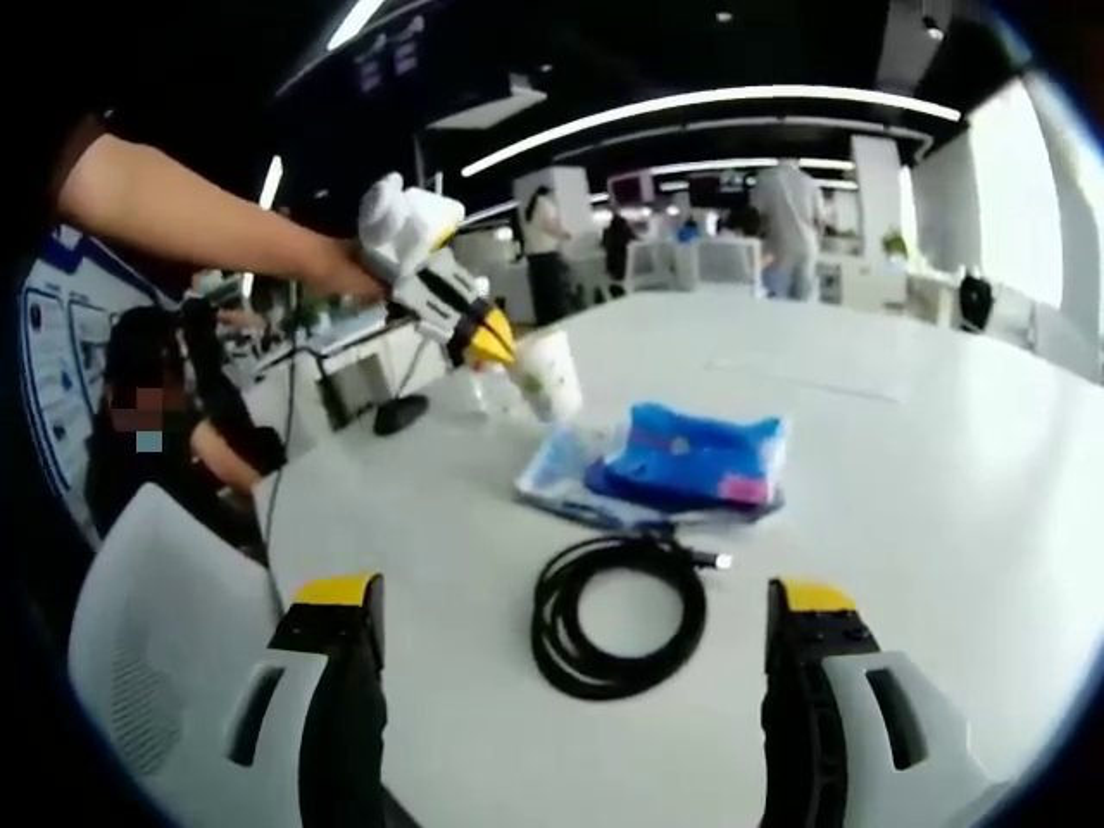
Using a camera frame where z increases straight out from the lens, is the z value of the white strip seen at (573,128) larger than that of the paper cup?
Answer: yes
Suppose the paper cup and the white strip were shifted, keeping their distances from the camera, so it looked straight through both. Which would be in front, the paper cup or the white strip?
Answer: the paper cup
